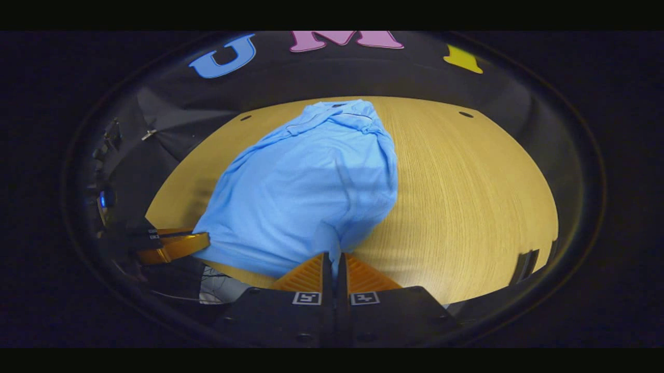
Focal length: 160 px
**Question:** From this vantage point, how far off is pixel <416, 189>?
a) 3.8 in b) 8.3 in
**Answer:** b)

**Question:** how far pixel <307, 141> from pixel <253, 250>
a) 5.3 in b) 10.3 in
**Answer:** b)

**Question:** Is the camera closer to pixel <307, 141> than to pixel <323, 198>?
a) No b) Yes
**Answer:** a)

